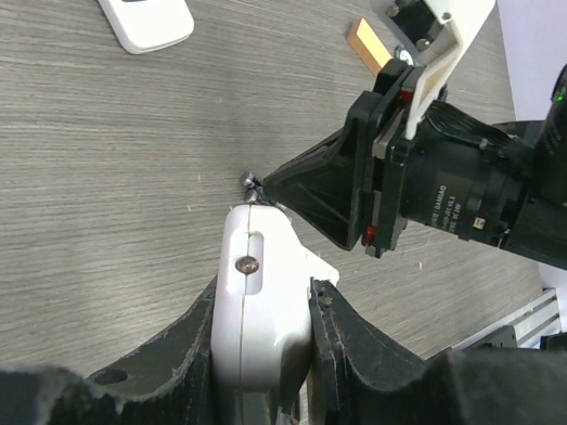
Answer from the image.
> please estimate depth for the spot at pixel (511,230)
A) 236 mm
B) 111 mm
A) 236 mm
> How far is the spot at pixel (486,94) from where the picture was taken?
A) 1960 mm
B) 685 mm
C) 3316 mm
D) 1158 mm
B) 685 mm
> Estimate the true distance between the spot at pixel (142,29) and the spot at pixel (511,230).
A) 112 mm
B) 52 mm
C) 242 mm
C) 242 mm
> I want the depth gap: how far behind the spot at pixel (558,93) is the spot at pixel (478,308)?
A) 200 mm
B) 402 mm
B) 402 mm
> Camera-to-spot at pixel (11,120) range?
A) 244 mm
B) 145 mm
A) 244 mm
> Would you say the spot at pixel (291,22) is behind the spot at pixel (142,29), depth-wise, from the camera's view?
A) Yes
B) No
A) Yes
